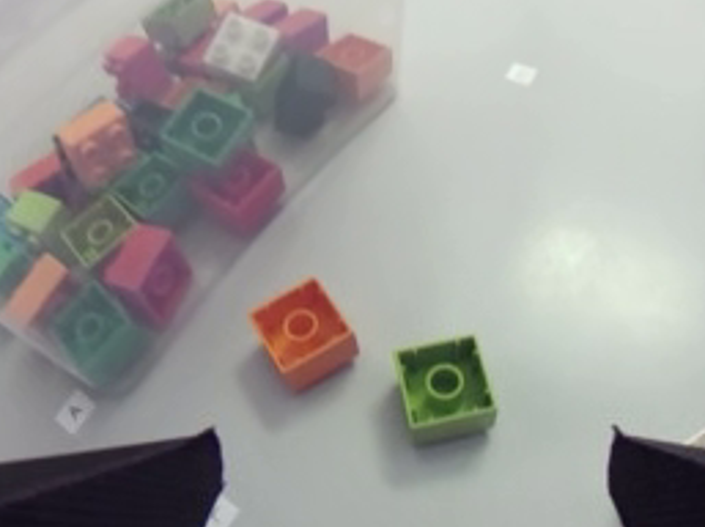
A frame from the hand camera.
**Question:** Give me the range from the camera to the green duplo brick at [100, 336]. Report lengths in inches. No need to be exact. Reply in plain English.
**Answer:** From the viewpoint of this photo, the green duplo brick at [100, 336] is 8 in away.

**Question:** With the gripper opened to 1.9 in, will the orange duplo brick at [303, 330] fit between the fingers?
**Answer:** Yes

